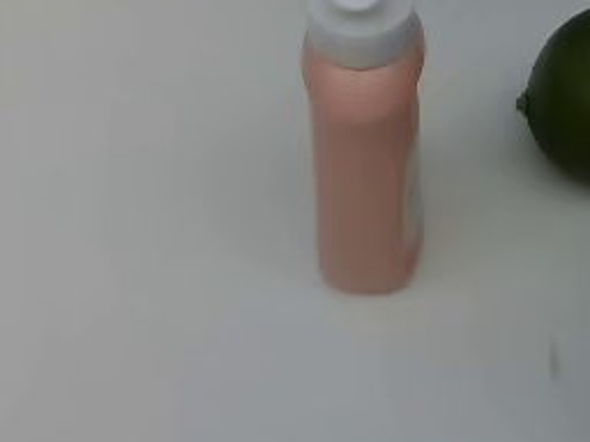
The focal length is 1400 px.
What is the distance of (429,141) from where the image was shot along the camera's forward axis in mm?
474

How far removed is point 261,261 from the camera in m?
0.448

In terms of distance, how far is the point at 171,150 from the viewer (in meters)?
0.477

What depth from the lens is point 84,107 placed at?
491 millimetres

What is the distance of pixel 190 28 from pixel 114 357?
5.47 inches

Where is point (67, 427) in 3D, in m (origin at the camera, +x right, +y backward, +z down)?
(-0.065, -0.415, 0.060)

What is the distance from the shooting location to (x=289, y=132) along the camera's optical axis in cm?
47.9

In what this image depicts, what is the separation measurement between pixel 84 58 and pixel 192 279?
105 mm

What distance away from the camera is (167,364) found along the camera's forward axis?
427mm

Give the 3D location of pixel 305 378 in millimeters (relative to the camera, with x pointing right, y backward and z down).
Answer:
(3, -421, 47)

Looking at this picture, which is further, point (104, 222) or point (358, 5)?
point (104, 222)

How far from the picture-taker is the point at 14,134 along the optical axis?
1.591 ft

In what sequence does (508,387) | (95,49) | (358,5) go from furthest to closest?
(95,49)
(508,387)
(358,5)

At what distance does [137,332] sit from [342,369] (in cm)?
6.4

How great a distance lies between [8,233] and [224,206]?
0.069 metres

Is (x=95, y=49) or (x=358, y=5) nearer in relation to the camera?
(x=358, y=5)

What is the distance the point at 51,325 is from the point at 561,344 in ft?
0.510

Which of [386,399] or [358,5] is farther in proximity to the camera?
[386,399]

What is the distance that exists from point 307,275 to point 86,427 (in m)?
0.082

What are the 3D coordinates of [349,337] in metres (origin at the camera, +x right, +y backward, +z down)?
(0.016, -0.428, 0.036)

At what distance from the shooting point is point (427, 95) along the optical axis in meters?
0.486

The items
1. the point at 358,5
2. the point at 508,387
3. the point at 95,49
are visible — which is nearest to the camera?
the point at 358,5

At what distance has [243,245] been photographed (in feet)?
1.483
